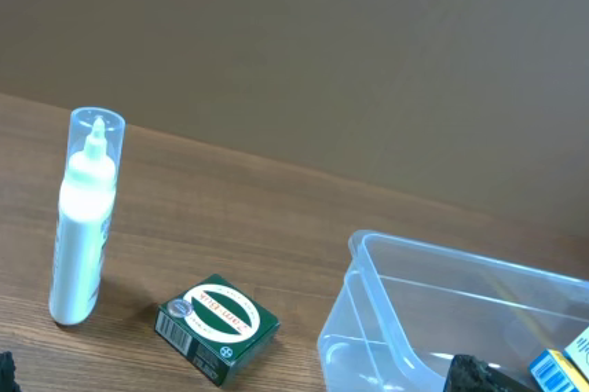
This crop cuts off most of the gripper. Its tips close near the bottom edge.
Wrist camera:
Looking through the camera, the small green box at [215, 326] is about 29.7cm away.
The sideways correction needed to align the end effector with the small green box is 1.2cm to the left.
